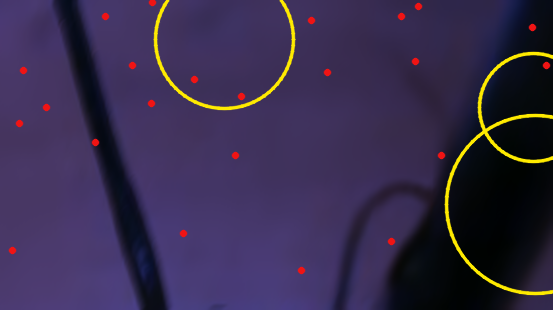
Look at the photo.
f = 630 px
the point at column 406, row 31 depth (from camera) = 417 mm
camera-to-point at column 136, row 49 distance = 424 mm
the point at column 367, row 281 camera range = 393 mm
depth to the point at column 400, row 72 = 413 mm
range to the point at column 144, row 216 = 406 mm
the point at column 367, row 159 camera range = 405 mm
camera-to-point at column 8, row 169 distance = 415 mm
